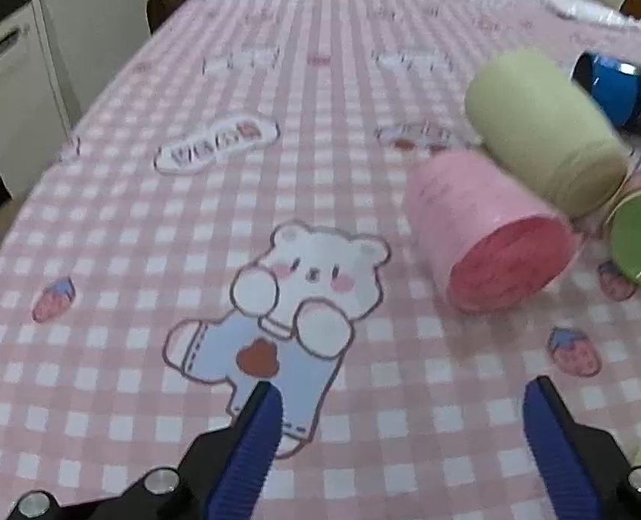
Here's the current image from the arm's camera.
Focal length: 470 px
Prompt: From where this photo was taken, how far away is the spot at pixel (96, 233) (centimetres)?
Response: 27.2

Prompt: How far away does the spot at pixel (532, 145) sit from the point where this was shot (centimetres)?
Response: 25.0

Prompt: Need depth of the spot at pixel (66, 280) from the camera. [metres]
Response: 0.244

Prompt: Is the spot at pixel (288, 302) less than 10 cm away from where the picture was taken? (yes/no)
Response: No.

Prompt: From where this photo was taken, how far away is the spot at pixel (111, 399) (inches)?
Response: 7.7

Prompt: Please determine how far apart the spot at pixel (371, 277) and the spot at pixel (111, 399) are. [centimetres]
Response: 14.4

